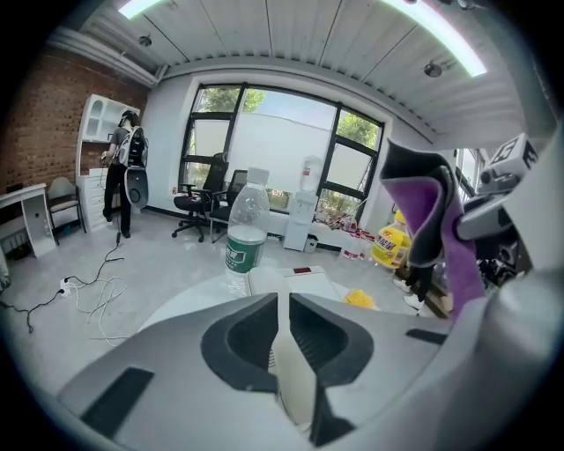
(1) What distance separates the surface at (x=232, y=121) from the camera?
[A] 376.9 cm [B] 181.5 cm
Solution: [B] 181.5 cm
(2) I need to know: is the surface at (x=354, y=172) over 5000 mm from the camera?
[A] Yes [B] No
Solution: [B] No
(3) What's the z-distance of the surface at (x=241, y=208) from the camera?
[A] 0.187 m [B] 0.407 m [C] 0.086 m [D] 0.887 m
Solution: [A] 0.187 m
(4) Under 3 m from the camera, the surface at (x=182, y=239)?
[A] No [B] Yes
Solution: [B] Yes
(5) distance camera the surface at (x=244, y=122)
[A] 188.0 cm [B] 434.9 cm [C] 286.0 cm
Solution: [A] 188.0 cm
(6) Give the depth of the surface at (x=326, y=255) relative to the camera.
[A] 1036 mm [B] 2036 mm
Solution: [B] 2036 mm
